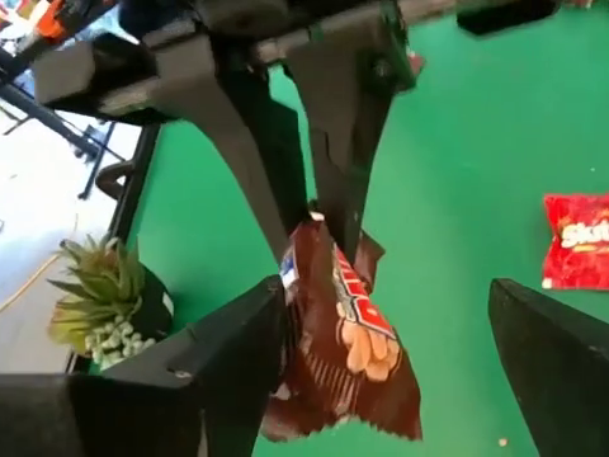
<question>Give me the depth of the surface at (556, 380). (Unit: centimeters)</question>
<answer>7.2 cm</answer>
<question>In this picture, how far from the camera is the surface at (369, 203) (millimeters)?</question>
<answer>383 mm</answer>
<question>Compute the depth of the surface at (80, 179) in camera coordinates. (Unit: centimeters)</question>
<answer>289.5 cm</answer>
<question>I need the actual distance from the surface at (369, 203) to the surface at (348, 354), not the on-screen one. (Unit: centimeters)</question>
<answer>29.2 cm</answer>
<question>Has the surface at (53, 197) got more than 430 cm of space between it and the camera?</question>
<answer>no</answer>
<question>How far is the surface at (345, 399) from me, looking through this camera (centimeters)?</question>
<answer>9.8 cm</answer>
